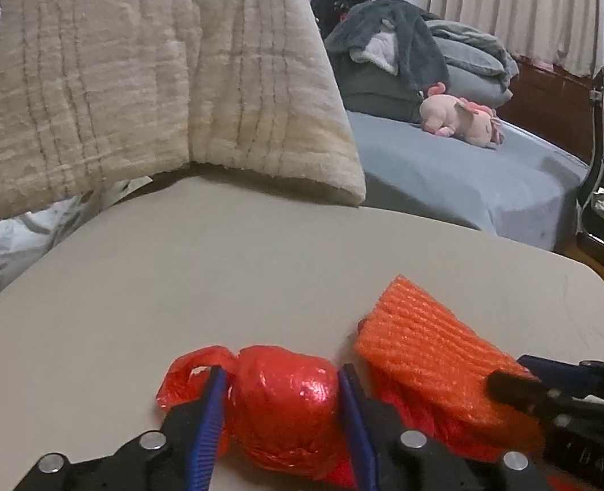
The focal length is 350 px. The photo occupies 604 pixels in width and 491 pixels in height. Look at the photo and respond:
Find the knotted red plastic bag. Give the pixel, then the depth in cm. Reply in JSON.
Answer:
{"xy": [285, 417], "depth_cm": 10.0}

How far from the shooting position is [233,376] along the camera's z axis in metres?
0.110

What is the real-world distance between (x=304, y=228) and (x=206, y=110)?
0.506 feet

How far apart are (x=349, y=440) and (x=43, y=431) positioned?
0.481 ft

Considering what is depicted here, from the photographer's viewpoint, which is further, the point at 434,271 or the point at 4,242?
the point at 4,242

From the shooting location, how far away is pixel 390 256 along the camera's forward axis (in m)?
0.281

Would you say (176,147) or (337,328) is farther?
(176,147)

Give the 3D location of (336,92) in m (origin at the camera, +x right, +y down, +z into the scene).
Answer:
(0.035, -0.150, 0.319)

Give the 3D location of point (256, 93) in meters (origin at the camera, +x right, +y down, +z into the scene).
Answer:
(-0.041, -0.146, 0.311)

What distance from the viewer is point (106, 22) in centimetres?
21.2

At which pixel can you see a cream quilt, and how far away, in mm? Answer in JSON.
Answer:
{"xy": [122, 67], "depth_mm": 243}

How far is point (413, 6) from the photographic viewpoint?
1171 mm

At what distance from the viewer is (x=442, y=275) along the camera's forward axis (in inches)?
10.60

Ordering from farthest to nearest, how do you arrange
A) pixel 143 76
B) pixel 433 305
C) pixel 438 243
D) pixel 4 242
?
pixel 4 242 > pixel 438 243 > pixel 143 76 > pixel 433 305

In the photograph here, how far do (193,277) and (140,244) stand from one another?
0.213 ft

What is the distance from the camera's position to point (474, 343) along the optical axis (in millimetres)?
169

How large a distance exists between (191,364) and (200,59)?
0.286 m

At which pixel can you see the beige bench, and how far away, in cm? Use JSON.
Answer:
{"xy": [225, 260], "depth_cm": 25.1}

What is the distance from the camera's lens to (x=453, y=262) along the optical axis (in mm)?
287

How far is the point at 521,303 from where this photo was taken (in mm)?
249
